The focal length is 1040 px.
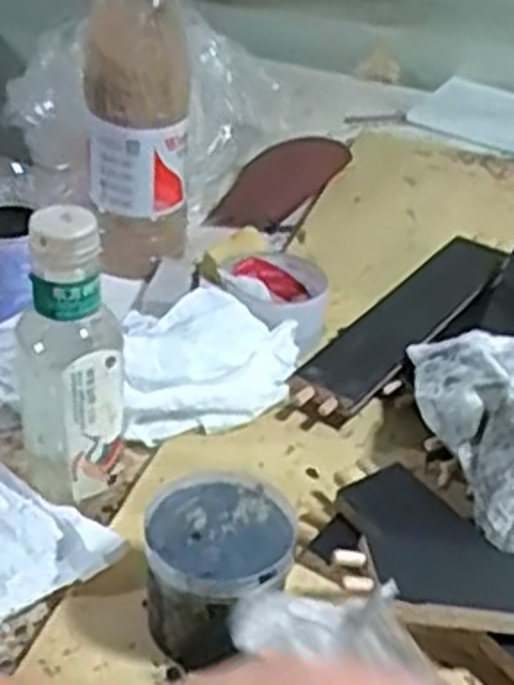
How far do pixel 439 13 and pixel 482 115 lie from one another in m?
0.189

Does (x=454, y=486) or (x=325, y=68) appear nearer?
(x=454, y=486)

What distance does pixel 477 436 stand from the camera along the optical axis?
66.1 centimetres

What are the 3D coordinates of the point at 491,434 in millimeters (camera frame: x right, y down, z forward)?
(148, 58, 653)

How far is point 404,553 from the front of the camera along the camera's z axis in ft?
1.943

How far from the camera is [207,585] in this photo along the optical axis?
20.76 inches

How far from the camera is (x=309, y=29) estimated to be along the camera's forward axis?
1.354m

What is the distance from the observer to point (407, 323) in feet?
2.783

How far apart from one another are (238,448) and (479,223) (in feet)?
1.480

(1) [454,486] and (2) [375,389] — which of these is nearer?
(1) [454,486]

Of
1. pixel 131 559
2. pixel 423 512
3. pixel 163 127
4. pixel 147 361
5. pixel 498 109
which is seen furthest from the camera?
pixel 498 109

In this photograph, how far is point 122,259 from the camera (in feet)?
3.083

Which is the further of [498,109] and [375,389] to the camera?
[498,109]

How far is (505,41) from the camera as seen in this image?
4.501 feet

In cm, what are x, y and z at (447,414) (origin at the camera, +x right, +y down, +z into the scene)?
(12.4, 4.8, 67.9)

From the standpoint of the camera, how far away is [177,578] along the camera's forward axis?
53.2cm

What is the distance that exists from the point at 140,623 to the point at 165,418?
18.7 cm

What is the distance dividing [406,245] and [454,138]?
292 millimetres

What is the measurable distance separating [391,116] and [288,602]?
0.888 meters

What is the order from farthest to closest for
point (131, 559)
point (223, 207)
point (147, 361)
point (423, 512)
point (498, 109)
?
1. point (498, 109)
2. point (223, 207)
3. point (147, 361)
4. point (423, 512)
5. point (131, 559)

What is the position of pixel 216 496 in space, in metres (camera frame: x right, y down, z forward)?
(-0.023, 0.089, 0.594)

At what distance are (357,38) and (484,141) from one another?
0.260 metres

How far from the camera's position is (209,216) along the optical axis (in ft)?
3.477
